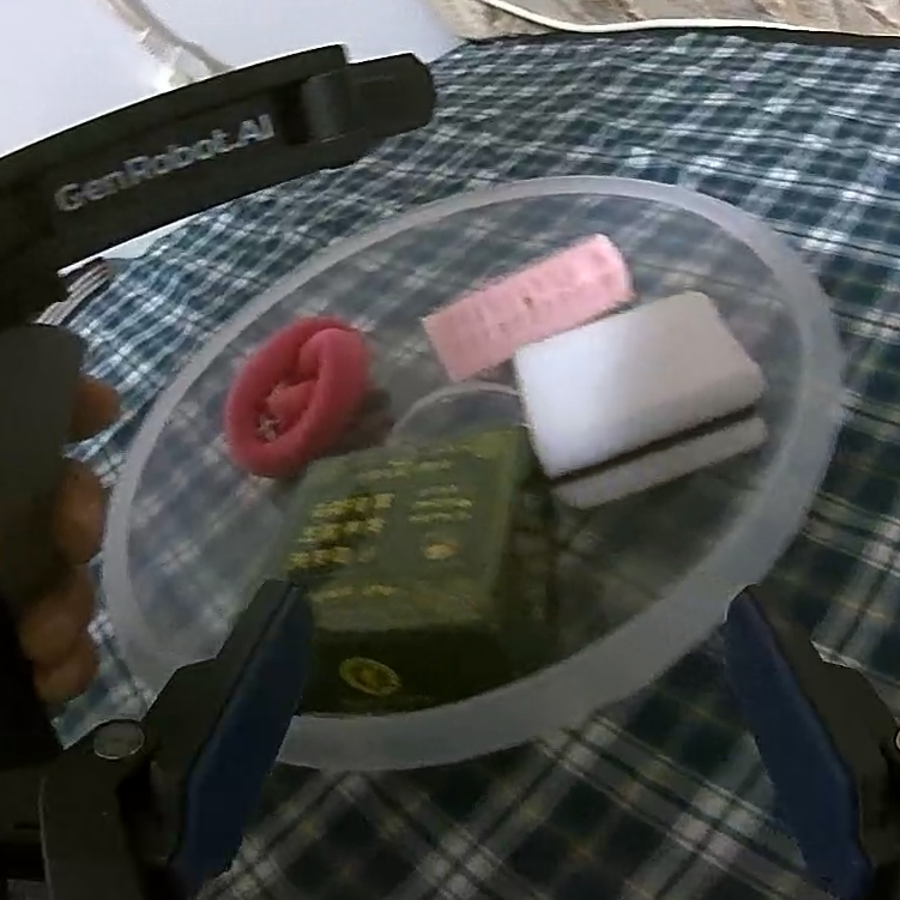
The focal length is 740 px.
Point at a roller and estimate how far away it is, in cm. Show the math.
Location: (524, 316)
Edge pixels: (436, 352), (625, 261)
Size in the image = sqrt((625 - 436)**2 + (352 - 261)**2) = 210 px
Physical size ~ 7.0 cm
Depth = focal length * physical size / size in the image = 740 * 7.0 / 210 = 24.7 cm
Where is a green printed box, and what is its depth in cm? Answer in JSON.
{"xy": [417, 557], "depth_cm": 15.4}
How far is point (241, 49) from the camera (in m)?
0.51
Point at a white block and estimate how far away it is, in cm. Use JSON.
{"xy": [632, 366], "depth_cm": 18.8}
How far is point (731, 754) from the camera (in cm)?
13.7
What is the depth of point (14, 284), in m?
0.09
